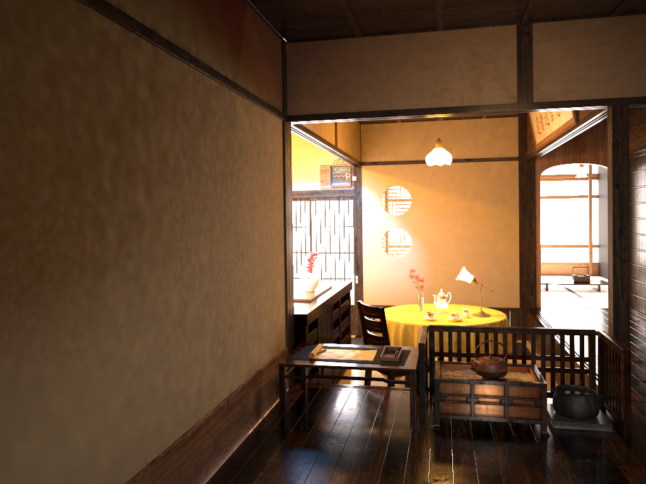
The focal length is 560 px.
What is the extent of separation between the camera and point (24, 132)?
1.58 meters

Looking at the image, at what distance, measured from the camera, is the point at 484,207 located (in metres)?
7.67

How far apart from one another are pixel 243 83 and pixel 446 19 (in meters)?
1.49

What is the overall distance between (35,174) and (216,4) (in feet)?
5.52

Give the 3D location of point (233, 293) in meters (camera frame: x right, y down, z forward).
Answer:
(-0.50, 0.38, 3.14)

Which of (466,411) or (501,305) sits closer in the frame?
(466,411)

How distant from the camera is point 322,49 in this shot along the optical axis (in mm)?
4150

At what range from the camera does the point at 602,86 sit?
3755 mm

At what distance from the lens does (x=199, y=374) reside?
2.69 meters

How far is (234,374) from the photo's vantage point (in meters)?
3.15

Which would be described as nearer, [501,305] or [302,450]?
[302,450]

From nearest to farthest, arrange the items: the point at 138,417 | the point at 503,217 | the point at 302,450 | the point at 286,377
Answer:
the point at 138,417, the point at 302,450, the point at 286,377, the point at 503,217

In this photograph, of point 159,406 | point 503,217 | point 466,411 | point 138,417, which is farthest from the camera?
point 503,217

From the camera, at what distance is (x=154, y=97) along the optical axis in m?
2.30

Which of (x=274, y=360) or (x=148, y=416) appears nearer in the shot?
(x=148, y=416)

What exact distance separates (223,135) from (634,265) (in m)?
6.06

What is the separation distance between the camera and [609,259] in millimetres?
3833

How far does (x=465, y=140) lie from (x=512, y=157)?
667mm

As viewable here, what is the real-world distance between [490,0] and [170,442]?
306 cm

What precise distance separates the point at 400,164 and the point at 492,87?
3.99 metres

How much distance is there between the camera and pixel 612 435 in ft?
10.6

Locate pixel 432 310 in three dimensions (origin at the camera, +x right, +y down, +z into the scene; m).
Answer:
(1.18, 0.91, 6.03)

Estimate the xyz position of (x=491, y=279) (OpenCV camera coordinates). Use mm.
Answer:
(2315, 737, 7671)
